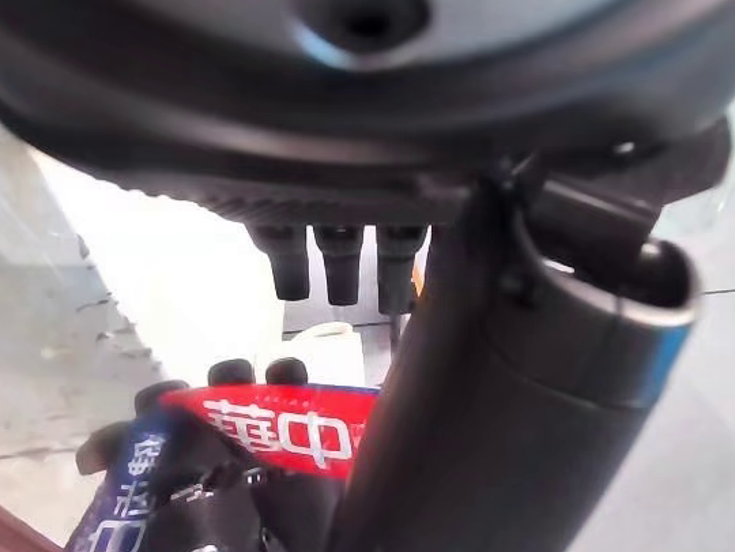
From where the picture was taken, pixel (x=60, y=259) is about 15.9 centimeters away.
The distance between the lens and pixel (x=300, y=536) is 16.1 centimeters.
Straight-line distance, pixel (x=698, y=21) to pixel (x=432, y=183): 3.4 centimeters.
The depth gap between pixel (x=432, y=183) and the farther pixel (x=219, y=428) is 8.9 centimeters.
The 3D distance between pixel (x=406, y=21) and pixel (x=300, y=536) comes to 17.7 centimeters.
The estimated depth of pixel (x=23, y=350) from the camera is 18.7 centimeters.
